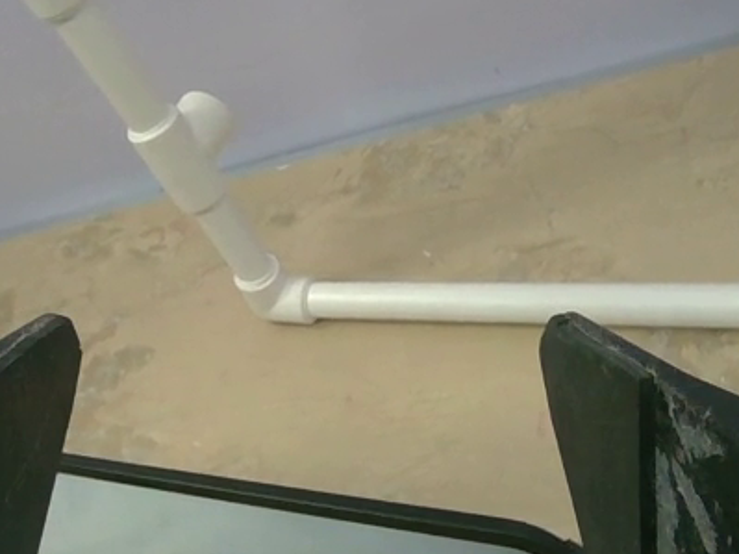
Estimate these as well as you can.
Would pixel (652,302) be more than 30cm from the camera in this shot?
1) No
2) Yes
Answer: 2
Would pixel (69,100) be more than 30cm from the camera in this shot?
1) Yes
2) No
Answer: 1
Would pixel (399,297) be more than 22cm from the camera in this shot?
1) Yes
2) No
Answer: 1
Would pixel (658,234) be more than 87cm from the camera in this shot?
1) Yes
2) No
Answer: 2
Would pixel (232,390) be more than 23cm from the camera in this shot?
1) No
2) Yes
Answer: 2
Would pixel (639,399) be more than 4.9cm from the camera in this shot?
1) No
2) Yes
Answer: 2
